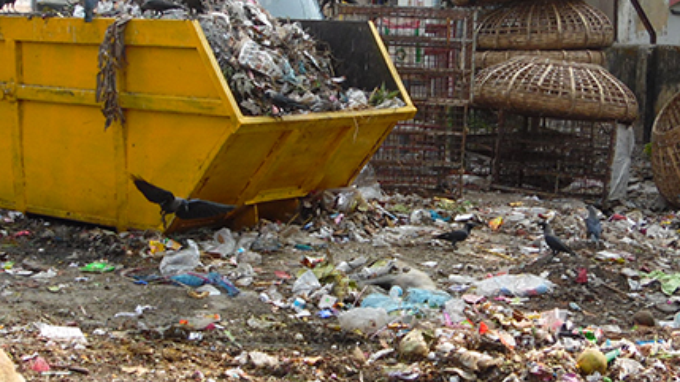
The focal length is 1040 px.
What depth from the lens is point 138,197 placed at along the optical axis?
22.2 ft

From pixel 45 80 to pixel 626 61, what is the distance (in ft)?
24.7

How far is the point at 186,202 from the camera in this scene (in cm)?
625

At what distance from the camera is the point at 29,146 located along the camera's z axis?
733 cm

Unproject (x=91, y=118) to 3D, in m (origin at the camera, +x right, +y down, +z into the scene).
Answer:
(-1.64, -0.48, 6.88)

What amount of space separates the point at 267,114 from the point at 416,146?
2911mm

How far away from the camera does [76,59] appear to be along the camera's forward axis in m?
6.86

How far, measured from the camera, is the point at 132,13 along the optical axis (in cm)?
716

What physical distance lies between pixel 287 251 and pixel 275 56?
1.33m

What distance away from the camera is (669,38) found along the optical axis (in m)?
19.1

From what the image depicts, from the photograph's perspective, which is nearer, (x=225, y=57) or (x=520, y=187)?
(x=225, y=57)

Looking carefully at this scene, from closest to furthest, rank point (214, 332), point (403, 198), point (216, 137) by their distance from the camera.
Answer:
point (214, 332), point (216, 137), point (403, 198)

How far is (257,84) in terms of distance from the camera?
6.58 meters

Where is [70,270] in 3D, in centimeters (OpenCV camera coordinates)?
(-165, 49, 637)

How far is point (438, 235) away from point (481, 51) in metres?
4.64

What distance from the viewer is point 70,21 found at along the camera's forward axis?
6816mm

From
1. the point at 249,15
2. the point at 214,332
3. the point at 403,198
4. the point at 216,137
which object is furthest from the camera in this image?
the point at 403,198

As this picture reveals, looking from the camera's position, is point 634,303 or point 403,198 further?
point 403,198

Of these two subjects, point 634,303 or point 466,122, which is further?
point 466,122

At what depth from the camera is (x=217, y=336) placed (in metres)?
5.16

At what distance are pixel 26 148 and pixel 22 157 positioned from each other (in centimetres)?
9

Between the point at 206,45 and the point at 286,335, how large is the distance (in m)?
1.93

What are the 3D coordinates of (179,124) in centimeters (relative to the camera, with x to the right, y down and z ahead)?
(-99, -41, 642)
